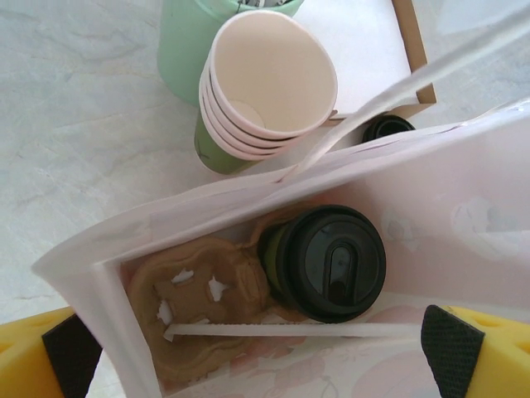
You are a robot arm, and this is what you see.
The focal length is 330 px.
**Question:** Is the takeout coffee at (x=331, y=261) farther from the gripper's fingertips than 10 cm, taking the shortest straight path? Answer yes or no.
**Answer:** yes

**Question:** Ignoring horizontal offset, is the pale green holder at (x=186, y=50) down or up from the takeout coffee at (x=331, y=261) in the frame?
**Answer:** up

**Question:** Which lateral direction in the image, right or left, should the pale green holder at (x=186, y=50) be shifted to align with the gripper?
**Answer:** right

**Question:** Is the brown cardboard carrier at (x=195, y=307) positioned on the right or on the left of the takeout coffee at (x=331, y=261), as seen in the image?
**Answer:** left

